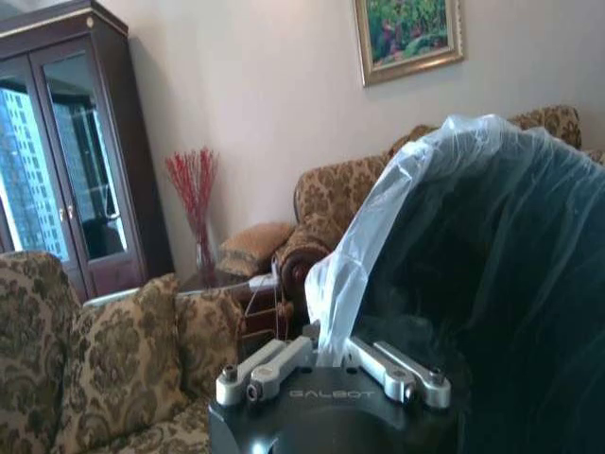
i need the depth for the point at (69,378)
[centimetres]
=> 104.7 cm
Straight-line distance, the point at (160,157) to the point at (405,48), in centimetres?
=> 208.9 cm
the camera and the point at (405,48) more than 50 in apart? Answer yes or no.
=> yes
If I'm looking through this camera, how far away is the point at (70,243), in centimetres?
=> 219.9 cm
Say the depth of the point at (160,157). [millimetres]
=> 2533 mm
